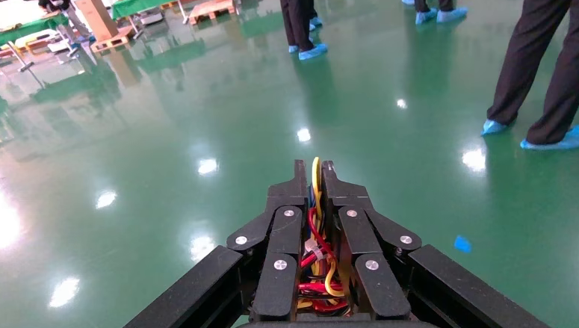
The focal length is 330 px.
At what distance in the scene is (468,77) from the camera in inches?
80.80

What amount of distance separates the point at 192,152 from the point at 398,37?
2018 millimetres

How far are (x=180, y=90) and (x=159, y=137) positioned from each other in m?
0.837

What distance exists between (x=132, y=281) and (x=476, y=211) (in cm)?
146.4

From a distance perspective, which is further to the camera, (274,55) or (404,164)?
(274,55)

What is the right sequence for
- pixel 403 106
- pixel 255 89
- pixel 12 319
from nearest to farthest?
1. pixel 12 319
2. pixel 403 106
3. pixel 255 89

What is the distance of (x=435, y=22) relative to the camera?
291.9 centimetres

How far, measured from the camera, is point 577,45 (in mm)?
1127

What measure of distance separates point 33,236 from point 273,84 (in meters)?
1.897

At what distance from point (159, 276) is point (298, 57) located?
230.9 cm

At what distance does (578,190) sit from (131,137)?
2.705 metres

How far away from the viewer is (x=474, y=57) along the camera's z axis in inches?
88.13

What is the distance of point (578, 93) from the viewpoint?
3.971 feet

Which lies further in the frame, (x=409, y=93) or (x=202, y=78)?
(x=202, y=78)

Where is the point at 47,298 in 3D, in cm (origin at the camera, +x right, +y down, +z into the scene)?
(-108.4, 60.3, 144.4)

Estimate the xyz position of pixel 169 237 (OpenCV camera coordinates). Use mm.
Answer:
(-579, 359, 1574)

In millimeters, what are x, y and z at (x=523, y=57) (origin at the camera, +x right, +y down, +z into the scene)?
(961, -436, 1326)

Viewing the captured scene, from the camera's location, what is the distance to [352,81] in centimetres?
238.9

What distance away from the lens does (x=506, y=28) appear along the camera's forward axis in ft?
8.160

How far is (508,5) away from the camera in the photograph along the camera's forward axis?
112.24 inches

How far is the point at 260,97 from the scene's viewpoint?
8.418 ft

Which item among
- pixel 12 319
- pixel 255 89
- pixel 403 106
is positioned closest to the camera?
pixel 12 319

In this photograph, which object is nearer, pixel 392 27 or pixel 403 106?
pixel 403 106
